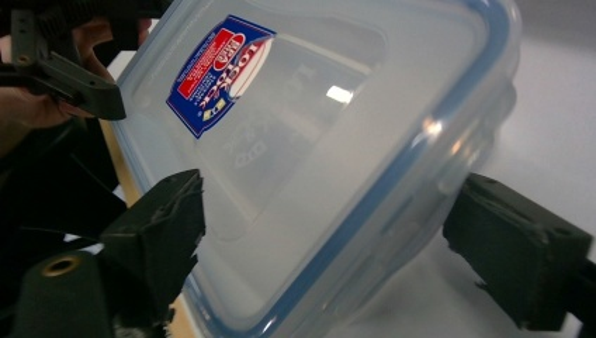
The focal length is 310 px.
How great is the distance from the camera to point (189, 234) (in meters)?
0.077

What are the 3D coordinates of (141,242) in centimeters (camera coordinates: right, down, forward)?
(-3.1, 1.4, 6.0)

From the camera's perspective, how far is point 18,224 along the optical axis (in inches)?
15.21

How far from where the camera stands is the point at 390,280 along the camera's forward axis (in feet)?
0.423

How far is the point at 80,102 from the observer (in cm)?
16.6

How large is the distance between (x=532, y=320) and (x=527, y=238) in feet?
0.057

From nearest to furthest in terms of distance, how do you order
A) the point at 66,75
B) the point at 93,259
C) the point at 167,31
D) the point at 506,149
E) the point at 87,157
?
1. the point at 93,259
2. the point at 506,149
3. the point at 66,75
4. the point at 167,31
5. the point at 87,157

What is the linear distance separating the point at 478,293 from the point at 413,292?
23 mm

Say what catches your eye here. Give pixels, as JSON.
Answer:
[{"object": "container", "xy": [324, 141]}]

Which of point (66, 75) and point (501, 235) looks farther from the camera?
point (66, 75)

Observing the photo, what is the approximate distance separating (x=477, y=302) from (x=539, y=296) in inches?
2.15

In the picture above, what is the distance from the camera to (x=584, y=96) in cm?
11.7

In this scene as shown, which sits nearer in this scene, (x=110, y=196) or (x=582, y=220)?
(x=582, y=220)

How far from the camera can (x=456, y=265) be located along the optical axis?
0.119 m

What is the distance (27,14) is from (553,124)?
268mm

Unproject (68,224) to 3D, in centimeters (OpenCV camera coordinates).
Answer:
(-32.2, 7.7, 42.6)

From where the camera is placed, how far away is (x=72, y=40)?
0.199 meters

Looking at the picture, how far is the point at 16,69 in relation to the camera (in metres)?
0.161
